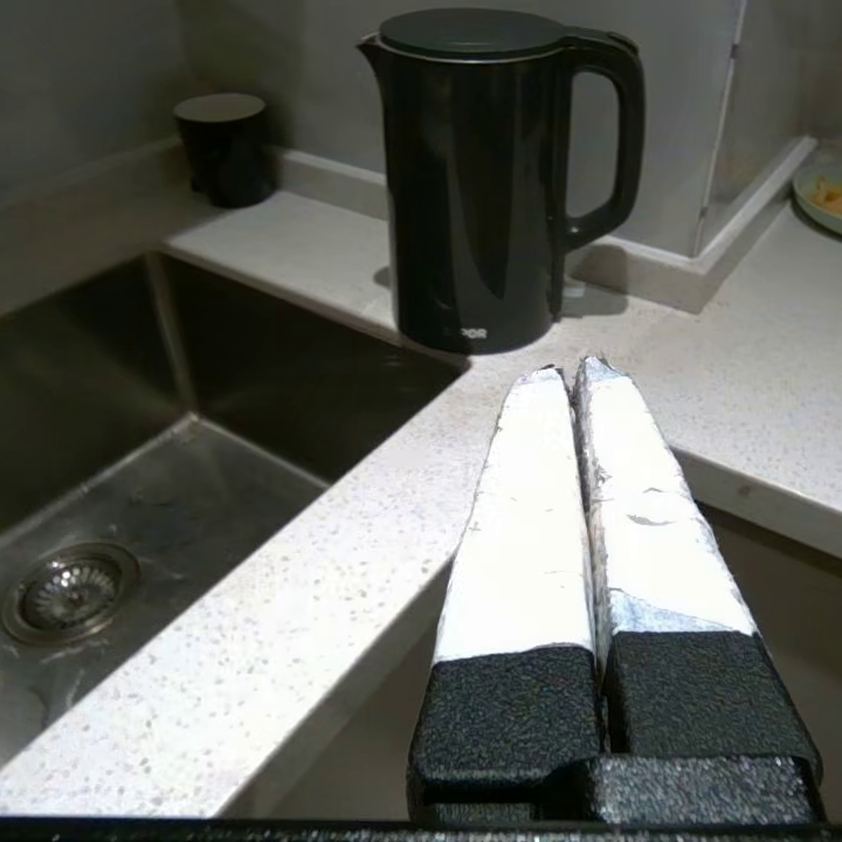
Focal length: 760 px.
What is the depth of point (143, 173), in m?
0.771
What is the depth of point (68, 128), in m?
0.708
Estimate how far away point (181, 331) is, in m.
0.762
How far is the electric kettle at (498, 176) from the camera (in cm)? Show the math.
Real size ≈ 18.6 cm
Edges: (387, 192), (642, 157)
Size in pixels = √((642 - 387)² + (192 - 157)²) = 257 px
Distance from the camera = focal length · real size / size in pixels = 760 · 18.6 / 257 = 55.0 cm
